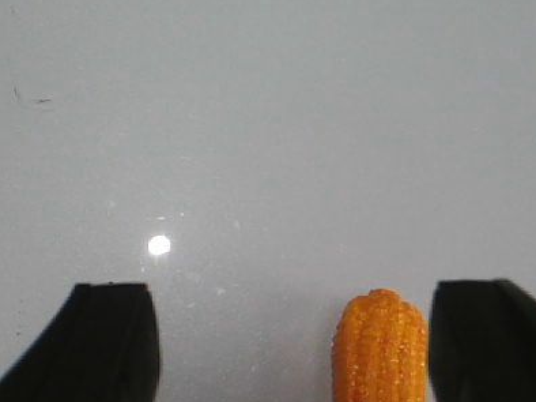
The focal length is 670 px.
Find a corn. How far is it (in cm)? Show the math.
Position in the image: (380, 344)
Opposite edges: (333, 391), (425, 391)
Size in the image = 425 − 333 = 92 px
Physical size ≈ 4.2 cm
Depth = focal length × physical size / size in the image = 670 × 4.2 / 92 = 30.6 cm
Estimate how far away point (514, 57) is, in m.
0.51
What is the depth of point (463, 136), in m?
0.46
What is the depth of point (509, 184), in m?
0.43
